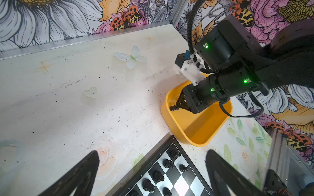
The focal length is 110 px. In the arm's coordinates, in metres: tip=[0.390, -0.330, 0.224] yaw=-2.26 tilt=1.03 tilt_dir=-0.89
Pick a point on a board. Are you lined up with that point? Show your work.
Board: pixel (147, 167)
Where the gripper would land, going straight down: (125, 162)
Error right in the picture ~ 0.052 m
Error up in the picture ~ -0.013 m
Picture right, in the arm's axes = (cos(yaw), sin(yaw)) = (cos(-2.26), sin(-2.26)) = (-0.636, -0.772)
Picture up, in the arm's axes = (-sin(yaw), cos(yaw)) = (0.772, -0.636)
Move = error right * picture right + error up * picture up = 0.052 * (-0.636, -0.772) + (-0.013) * (0.772, -0.636) = (-0.043, -0.032) m
Goal = tip + move = (0.390, -0.330) + (-0.043, -0.032) = (0.347, -0.362) m
Length of the move = sqrt((-0.043)**2 + (-0.032)**2) = 0.054 m
Lined up (within 0.02 m)? 0.054 >= 0.02, so no
